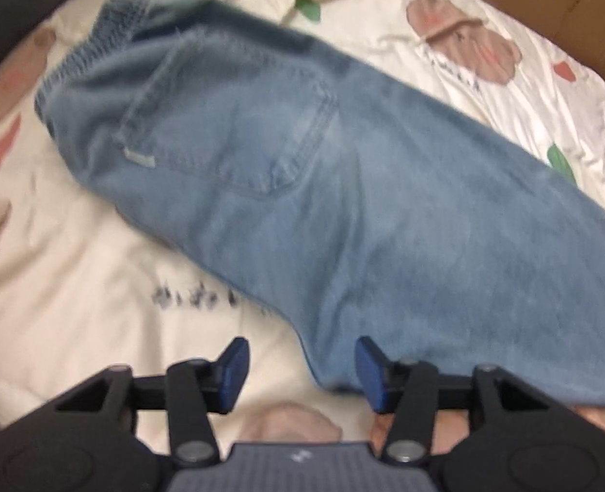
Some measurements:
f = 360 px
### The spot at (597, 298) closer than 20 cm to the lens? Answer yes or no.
no

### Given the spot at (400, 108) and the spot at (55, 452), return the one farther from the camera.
the spot at (400, 108)

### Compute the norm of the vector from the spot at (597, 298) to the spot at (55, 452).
roughly 47.6 cm

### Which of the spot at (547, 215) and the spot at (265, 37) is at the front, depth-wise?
the spot at (265, 37)

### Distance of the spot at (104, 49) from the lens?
roughly 24.7 cm

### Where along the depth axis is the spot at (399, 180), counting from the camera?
roughly 30.8 cm

